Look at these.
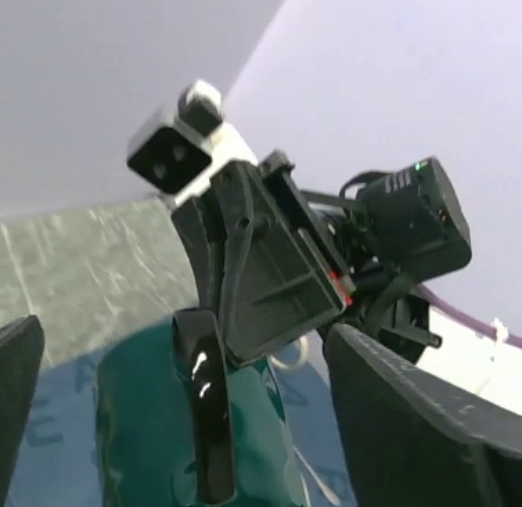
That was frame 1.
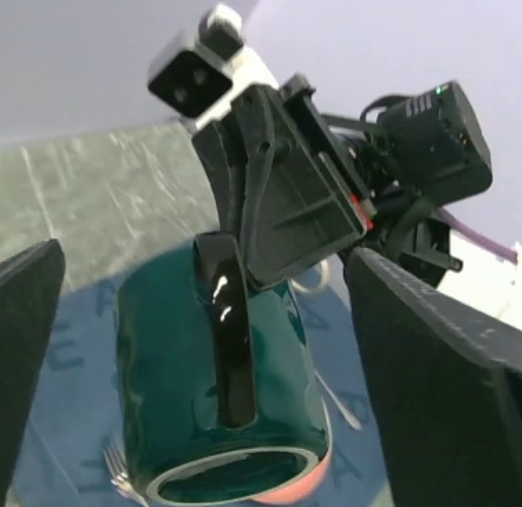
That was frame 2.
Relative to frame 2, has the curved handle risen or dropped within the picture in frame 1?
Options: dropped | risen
dropped
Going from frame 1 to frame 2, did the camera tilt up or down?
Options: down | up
down
